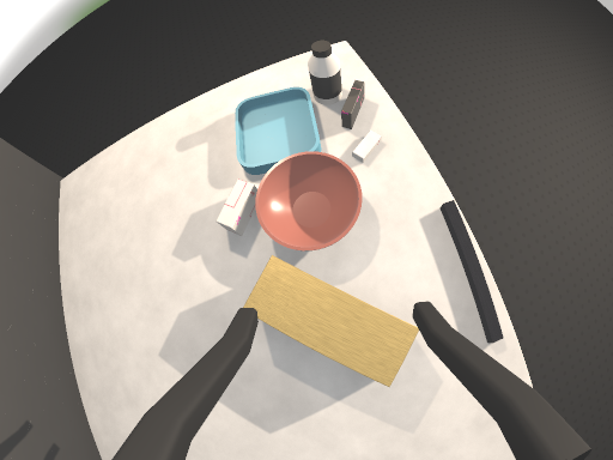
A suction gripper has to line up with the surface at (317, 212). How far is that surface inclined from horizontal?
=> 0 degrees
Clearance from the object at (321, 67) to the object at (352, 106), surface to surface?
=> 2.3 centimeters
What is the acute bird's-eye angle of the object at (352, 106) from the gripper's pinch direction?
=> 67 degrees
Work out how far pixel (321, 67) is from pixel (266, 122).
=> 13.7 centimeters
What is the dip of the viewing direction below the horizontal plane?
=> 71 degrees
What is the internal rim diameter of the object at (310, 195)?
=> 13.5 centimeters
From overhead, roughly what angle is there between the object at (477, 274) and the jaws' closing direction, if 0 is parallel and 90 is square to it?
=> 76 degrees
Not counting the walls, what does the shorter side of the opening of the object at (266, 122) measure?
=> 12.2 centimeters
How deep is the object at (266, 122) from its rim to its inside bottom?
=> 2.0 centimeters
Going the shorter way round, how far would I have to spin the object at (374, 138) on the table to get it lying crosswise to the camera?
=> 51 degrees
